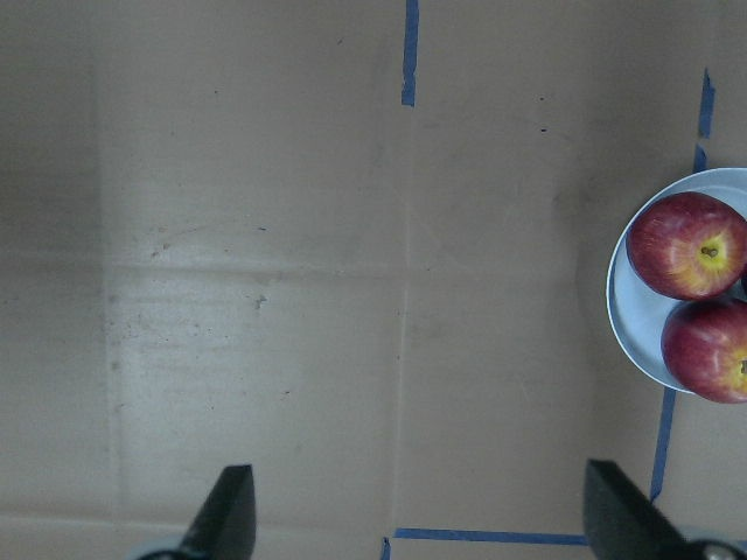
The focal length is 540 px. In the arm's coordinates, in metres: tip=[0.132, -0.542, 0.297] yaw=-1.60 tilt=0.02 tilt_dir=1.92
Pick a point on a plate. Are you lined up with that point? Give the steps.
Plate: at (625, 321)
Going straight down, the gripper lands at: (398, 313)
Gap right in the image ≈ 0.188 m
Gap up in the image ≈ -0.008 m
Image right, in the arm's axes = (cos(yaw), sin(yaw)) = (cos(-1.60), sin(-1.60)) = (-0.029, -1.000)
Image up, in the arm's axes = (-sin(yaw), cos(yaw)) = (1.000, -0.029)
Move = gap right × image right + gap up × image up = 0.188 × (-0.029, -1.000) + (-0.008) × (1.000, -0.029) = (-0.013, -0.188) m
Goal = tip + move = (0.132, -0.542) + (-0.013, -0.188) = (0.119, -0.730) m
Length of the move = √((-0.013)² + (-0.188)²) = 0.188 m
Lined up (within 0.02 m)? 0.188 ≥ 0.02, so no
